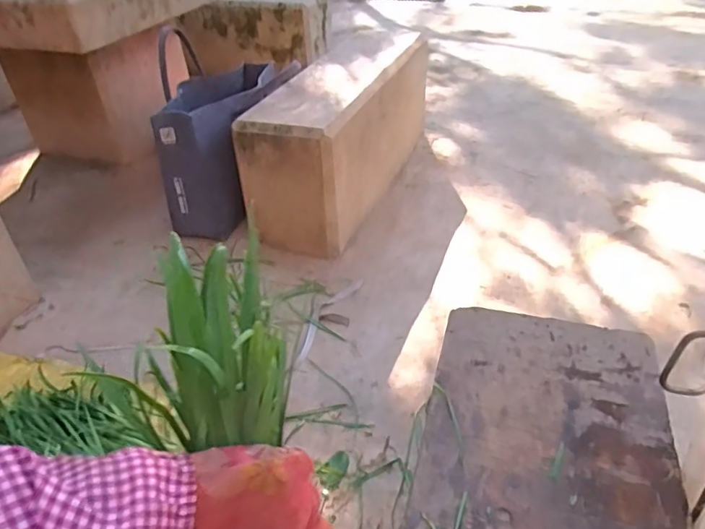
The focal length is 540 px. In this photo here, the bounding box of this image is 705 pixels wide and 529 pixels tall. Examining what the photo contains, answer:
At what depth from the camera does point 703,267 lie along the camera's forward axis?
1.17m

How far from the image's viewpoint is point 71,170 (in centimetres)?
152.3

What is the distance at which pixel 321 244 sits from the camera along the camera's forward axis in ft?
4.06

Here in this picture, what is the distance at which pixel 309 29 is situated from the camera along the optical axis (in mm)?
1929

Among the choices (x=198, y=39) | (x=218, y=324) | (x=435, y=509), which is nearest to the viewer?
(x=218, y=324)

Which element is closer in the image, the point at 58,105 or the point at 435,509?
the point at 435,509

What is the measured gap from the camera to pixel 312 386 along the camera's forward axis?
0.97 meters

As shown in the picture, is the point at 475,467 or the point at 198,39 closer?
the point at 475,467

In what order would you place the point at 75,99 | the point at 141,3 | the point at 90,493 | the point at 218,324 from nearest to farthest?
the point at 90,493 → the point at 218,324 → the point at 141,3 → the point at 75,99

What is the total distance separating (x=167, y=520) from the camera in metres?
0.26

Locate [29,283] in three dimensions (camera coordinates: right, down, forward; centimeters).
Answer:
(-67.0, 4.0, 111.8)

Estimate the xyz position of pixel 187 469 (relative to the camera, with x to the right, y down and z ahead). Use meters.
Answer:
(-0.087, 0.108, 0.284)

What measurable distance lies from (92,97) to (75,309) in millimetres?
609

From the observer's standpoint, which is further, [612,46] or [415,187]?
[612,46]

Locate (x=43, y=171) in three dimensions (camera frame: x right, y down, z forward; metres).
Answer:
(-0.879, -0.264, 1.535)

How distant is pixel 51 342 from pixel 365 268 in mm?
672

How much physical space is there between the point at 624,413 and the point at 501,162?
1014 millimetres

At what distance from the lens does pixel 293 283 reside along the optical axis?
1.19m

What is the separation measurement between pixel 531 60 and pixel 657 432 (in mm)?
1811

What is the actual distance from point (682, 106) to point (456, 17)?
4.067ft

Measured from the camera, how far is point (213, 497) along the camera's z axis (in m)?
0.28

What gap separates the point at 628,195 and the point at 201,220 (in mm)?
1094

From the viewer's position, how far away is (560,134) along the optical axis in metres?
1.69
